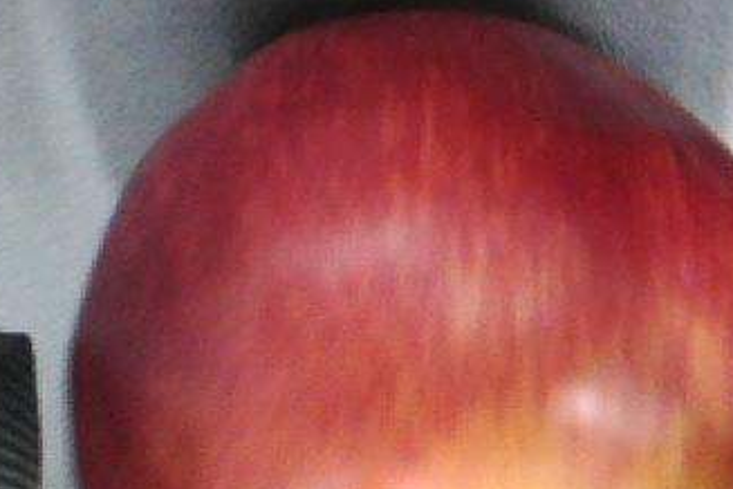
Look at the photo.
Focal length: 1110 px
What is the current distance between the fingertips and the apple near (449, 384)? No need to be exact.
about 0.03 metres
